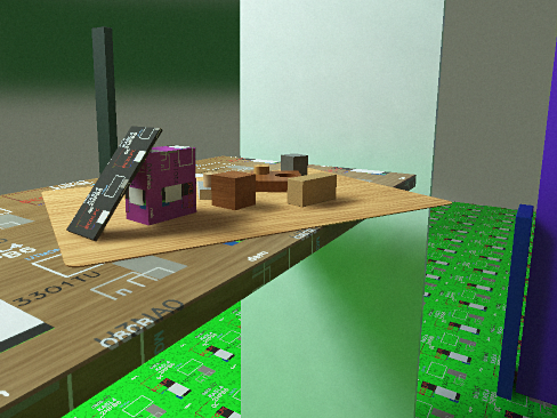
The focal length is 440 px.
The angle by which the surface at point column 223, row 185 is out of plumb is 0 deg.
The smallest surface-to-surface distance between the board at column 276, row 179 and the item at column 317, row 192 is 4 cm.
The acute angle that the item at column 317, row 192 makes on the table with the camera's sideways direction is 47 deg.
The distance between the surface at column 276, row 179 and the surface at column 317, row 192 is 11 cm.
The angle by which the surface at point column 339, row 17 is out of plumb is 0 deg.
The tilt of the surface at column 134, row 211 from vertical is 0 deg.
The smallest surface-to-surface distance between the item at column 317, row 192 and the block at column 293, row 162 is 15 cm.
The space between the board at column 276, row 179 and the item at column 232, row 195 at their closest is 7 cm.
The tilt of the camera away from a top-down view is 75 deg.
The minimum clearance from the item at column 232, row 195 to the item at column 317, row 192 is 5 cm.
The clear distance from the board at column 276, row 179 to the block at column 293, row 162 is 2 cm.
